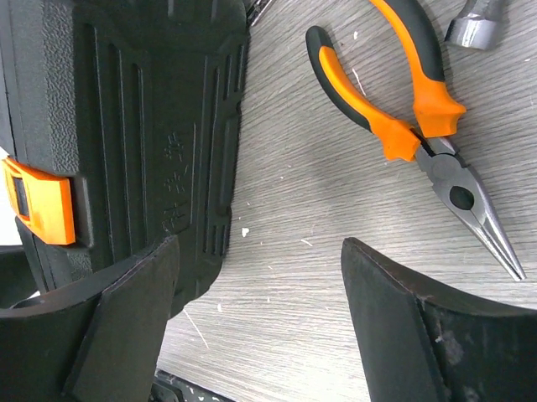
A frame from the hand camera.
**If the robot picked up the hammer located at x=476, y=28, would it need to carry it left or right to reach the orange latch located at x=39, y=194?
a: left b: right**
a

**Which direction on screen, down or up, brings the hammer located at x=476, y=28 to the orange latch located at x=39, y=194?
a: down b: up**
a

